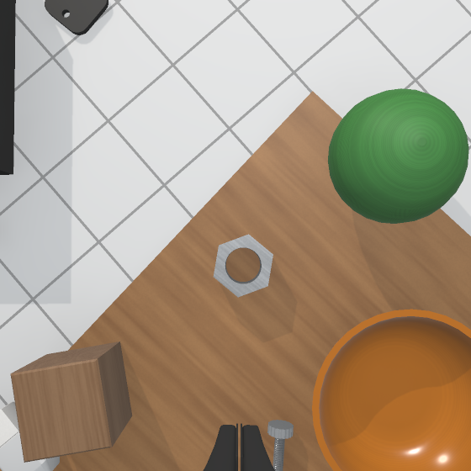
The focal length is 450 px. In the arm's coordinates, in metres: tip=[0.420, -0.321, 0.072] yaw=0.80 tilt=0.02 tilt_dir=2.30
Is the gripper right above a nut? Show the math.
Nut: at (247, 286)
Going straight down, the gripper lands at: (239, 386)
Offset right in the image ≈ 0.004 m
Offset up in the image ≈ 0.049 m
Image right, in the arm's axes = (cos(yaw), sin(yaw)) = (cos(0.80), sin(0.80)) = (0.697, 0.717)
Image up, in the arm's axes = (-sin(yaw), cos(yaw)) = (-0.717, 0.697)
Move = offset right · image right + offset up · image up = 0.004 · (0.697, 0.717) + 0.049 · (-0.717, 0.697) = (-0.032, 0.037) m
New position = tip + move = (0.420, -0.321) + (-0.032, 0.037) = (0.388, -0.284) m
Distance to move = √((-0.032)² + 0.037²) = 0.049 m
Lined up (within 0.02 m)? 0.049 ≥ 0.02, so no
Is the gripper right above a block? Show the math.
Block: at (71, 401)
Going straight down, the gripper lands at: (239, 386)
Offset right in the image ≈ -0.068 m
Offset up in the image ≈ 0.004 m
Image right, in the arm's axes = (cos(yaw), sin(yaw)) = (cos(0.80), sin(0.80)) = (0.697, 0.717)
Image up, in the arm's axes = (-sin(yaw), cos(yaw)) = (-0.717, 0.697)
Move = offset right · image right + offset up · image up = -0.068 · (0.697, 0.717) + 0.004 · (-0.717, 0.697) = (-0.050, -0.046) m
New position = tip + move = (0.420, -0.321) + (-0.050, -0.046) = (0.370, -0.367) m
Distance to move = √((-0.050)² + (-0.046)²) = 0.068 m
Lined up (within 0.02 m)? 0.068 ≥ 0.02, so no
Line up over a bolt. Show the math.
Bolt: at (280, 434)
Going straight down, the gripper lands at: (239, 386)
Offset right in the image ≈ 0.020 m
Offset up in the image ≈ -0.019 m
Image right, in the arm's axes = (cos(yaw), sin(yaw)) = (cos(0.80), sin(0.80)) = (0.697, 0.717)
Image up, in the arm's axes = (-sin(yaw), cos(yaw)) = (-0.717, 0.697)
Move = offset right · image right + offset up · image up = 0.020 · (0.697, 0.717) + (-0.019) · (-0.717, 0.697) = (0.028, 0.001) m
New position = tip + move = (0.420, -0.321) + (0.028, 0.001) = (0.448, -0.320) m
Distance to move = √(0.028² + 0.001²) = 0.028 m
Lined up before moving (within 0.02 m)? 0.028 ≥ 0.02, so no
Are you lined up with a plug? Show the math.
Plug: at (13, 447)
Going straight down, the gripper lands at: (239, 386)
Offset right in the image ≈ -0.101 m
Offset up in the image ≈ -0.023 m
Image right, in the arm's axes = (cos(yaw), sin(yaw)) = (cos(0.80), sin(0.80)) = (0.697, 0.717)
Image up, in the arm's axes = (-sin(yaw), cos(yaw)) = (-0.717, 0.697)
Move = offset right · image right + offset up · image up = -0.101 · (0.697, 0.717) + (-0.023) · (-0.717, 0.697) = (-0.054, -0.088) m
New position = tip + move = (0.420, -0.321) + (-0.054, -0.088) = (0.366, -0.409) m
Distance to move = √((-0.054)² + (-0.088)²) = 0.103 m
Lined up (within 0.02 m)? 0.103 ≥ 0.02, so no
